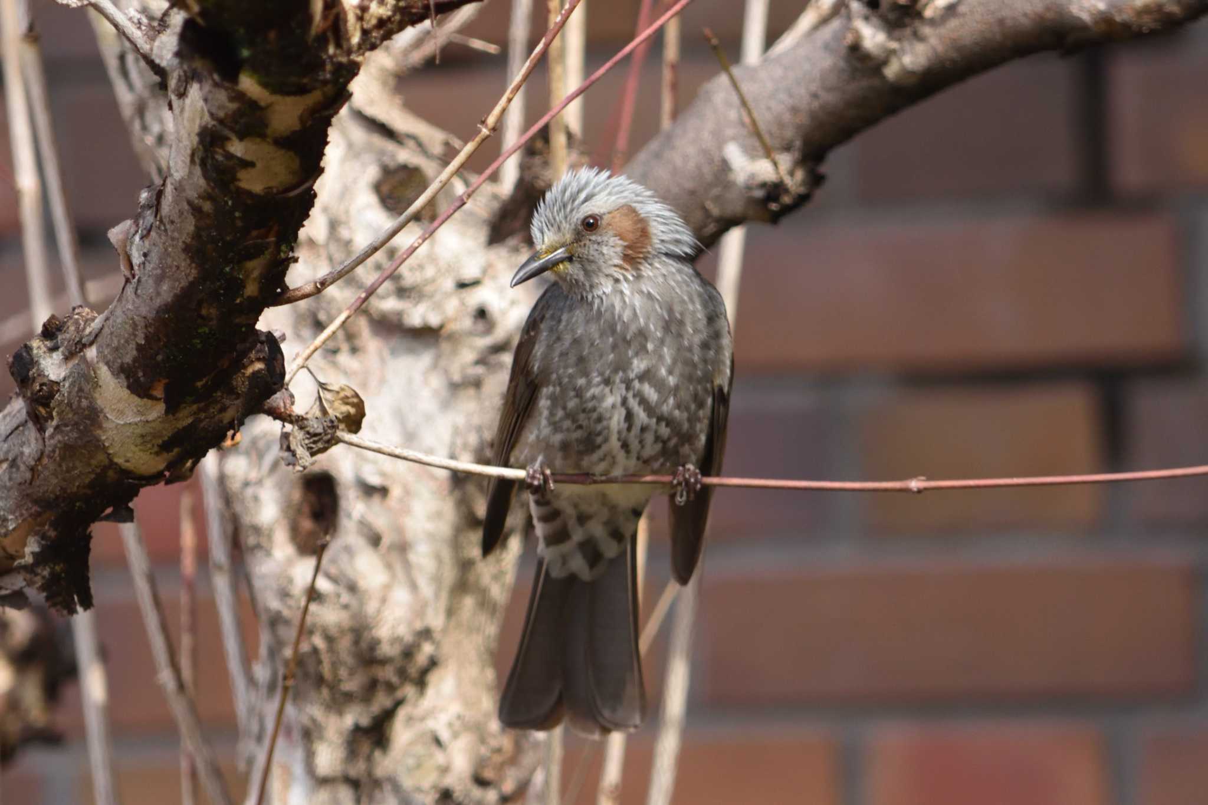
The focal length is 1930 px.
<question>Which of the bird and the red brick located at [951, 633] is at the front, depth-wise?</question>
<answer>bird</answer>
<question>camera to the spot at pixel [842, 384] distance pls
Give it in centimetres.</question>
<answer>95.4</answer>
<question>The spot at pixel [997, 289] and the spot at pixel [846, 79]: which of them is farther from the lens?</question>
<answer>spot at pixel [997, 289]</answer>
